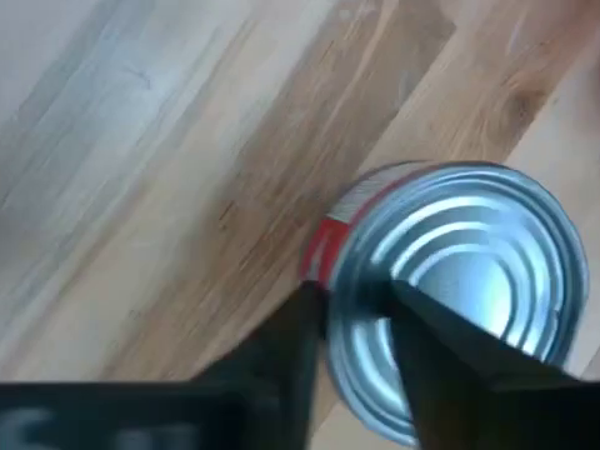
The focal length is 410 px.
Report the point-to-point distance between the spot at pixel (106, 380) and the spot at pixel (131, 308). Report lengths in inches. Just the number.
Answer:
1
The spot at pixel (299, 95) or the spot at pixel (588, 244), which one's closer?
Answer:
spot at pixel (299, 95)
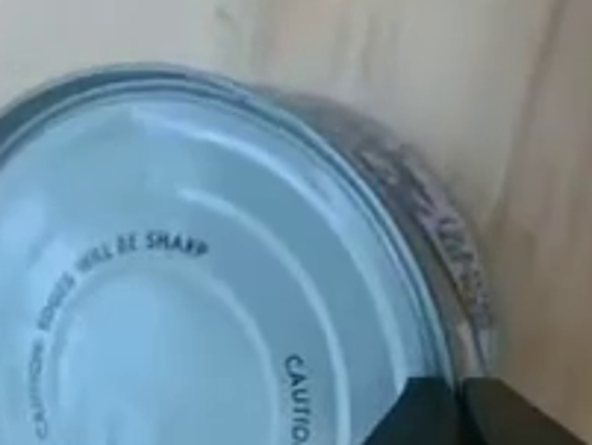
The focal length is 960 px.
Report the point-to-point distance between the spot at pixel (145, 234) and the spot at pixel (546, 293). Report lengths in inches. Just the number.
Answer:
3
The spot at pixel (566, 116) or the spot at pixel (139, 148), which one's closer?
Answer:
spot at pixel (139, 148)
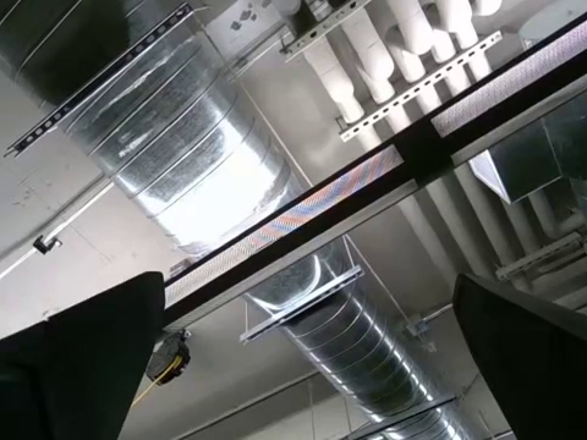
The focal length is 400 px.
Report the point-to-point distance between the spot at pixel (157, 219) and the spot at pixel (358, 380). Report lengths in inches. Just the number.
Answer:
49
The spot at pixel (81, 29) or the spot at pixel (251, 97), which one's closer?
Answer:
spot at pixel (81, 29)
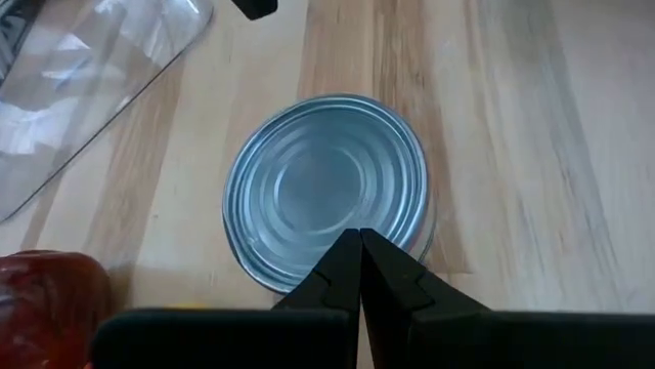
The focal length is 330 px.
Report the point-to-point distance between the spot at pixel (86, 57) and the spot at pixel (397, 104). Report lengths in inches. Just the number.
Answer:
11
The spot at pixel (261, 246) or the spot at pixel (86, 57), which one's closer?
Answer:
spot at pixel (261, 246)
